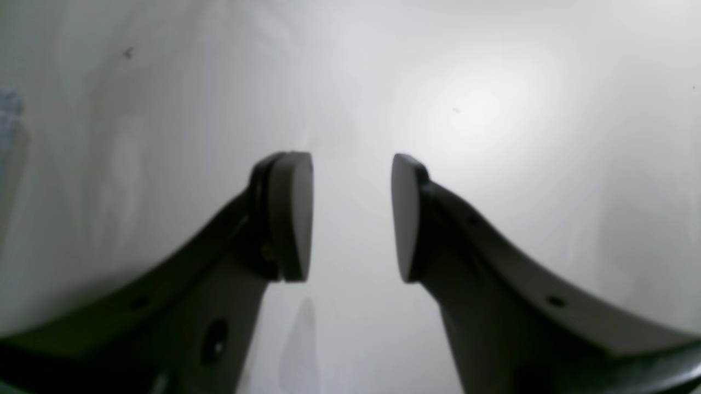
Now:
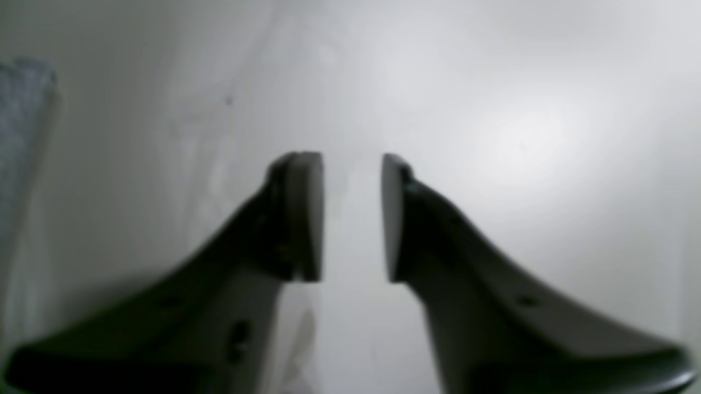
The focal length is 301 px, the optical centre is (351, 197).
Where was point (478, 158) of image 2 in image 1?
[409, 116]
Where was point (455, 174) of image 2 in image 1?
[386, 133]
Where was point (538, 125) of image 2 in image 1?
[465, 82]
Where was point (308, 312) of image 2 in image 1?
hidden
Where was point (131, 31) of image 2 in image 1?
out of view
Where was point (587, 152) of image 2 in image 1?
[510, 110]
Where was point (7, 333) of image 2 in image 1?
out of view
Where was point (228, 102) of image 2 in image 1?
[120, 52]
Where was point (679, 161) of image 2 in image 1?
[588, 118]
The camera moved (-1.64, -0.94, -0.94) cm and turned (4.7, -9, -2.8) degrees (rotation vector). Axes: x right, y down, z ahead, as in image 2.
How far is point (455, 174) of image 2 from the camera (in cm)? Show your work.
Match in image 1: (386, 133)
Lens distortion: small
Without the rotation = (386, 133) rotated by (-4.7, 9, 2.8) degrees = (437, 160)
Disparity in x = 437 - 455 = -18 px
Pixels from centre = 437 - 351 = 86 px
Depth = (focal length * move right - pixels from centre * move ahead) / disparity = (301 * (-1.64) - 86 * (-0.94)) / (-18) = (-493.64 - (-80.84)) / (-18) = -412.8 / (-18) = 22.9 cm
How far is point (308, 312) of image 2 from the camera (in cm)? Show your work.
Match in image 1: hidden, so can't triangulate
Estimated depth ~ 20.1 cm
